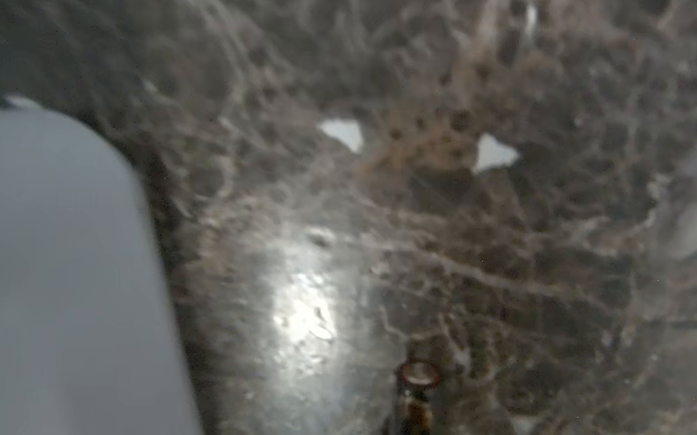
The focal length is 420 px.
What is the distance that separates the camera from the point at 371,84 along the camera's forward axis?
3.01 inches

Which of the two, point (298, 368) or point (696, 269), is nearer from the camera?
point (696, 269)

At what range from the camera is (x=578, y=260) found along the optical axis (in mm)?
75

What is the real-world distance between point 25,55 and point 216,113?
1.51 inches

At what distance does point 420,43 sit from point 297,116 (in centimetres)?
2.6

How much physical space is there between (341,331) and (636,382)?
63 mm

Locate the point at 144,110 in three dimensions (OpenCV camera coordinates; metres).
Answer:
(-0.039, -0.019, 0.088)

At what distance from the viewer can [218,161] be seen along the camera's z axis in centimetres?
8.7

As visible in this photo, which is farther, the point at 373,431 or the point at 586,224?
the point at 373,431

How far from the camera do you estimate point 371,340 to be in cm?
9.0

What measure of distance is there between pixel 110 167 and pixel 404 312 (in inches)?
2.42

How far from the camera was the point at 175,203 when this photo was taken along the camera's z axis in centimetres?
9.2

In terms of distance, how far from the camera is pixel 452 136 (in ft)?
0.247

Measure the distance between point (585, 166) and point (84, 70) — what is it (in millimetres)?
97

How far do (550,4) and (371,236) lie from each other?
0.050m

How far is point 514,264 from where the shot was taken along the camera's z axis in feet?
0.257

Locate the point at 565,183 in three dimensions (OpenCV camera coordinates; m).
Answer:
(0.041, -0.006, 0.072)

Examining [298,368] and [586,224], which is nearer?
[586,224]

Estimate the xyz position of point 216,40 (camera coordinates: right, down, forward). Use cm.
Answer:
(-2.3, -3.0, 8.1)

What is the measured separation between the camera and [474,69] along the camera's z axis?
7.2 centimetres

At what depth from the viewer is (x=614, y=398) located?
8.0cm
